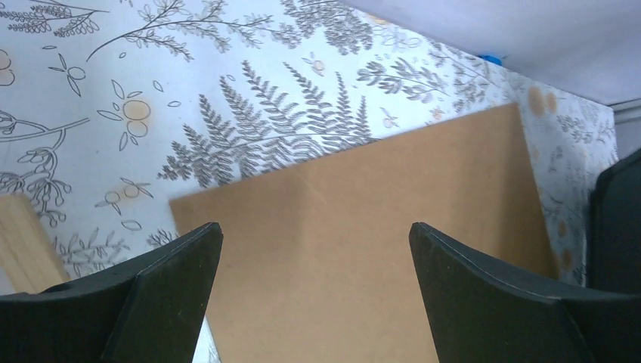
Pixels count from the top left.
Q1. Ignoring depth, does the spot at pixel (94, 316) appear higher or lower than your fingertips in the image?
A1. lower

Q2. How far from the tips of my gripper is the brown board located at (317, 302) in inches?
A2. 3.6

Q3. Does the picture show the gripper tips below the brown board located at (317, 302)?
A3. no

